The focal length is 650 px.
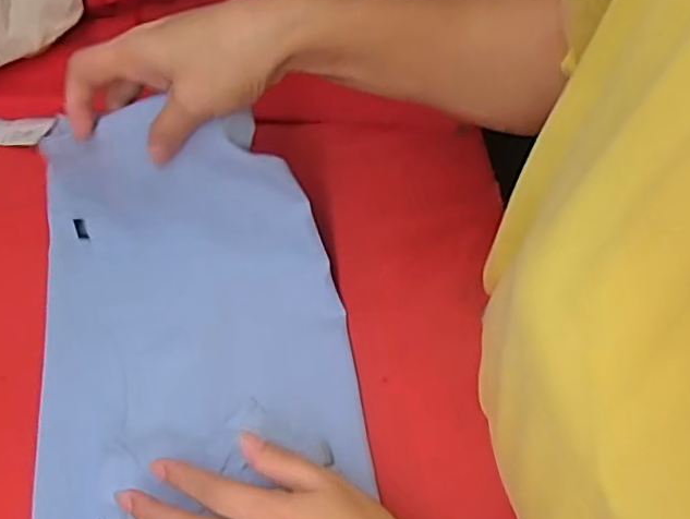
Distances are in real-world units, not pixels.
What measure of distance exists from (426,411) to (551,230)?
184 millimetres

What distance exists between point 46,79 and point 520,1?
38.1 cm

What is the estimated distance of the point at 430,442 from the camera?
400 millimetres

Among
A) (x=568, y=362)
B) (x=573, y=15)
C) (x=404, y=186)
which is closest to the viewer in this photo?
(x=568, y=362)

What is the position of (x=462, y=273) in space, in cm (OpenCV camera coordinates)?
(8.3, 1.3, 47.8)

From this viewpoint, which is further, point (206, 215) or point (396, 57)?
point (206, 215)

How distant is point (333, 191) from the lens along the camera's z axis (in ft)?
1.72

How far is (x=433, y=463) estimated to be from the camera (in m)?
0.39

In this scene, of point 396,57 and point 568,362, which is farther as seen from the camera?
point 396,57

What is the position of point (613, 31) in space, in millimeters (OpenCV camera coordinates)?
(96, -81, 259)

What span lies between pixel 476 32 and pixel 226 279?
8.36 inches

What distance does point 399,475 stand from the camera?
0.38 m

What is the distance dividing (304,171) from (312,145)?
2.4cm

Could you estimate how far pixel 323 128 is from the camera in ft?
1.79

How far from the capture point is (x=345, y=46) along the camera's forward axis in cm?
36.6

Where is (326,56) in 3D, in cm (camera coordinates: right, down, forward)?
(-1.2, -10.5, 36.4)

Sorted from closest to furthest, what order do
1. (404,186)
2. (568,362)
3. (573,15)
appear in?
(568,362), (573,15), (404,186)

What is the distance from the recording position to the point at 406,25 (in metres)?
0.38

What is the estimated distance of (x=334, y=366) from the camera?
0.43 meters

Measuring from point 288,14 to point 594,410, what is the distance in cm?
24.3

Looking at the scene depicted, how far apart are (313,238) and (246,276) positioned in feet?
0.17

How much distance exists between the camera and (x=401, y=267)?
0.48 m
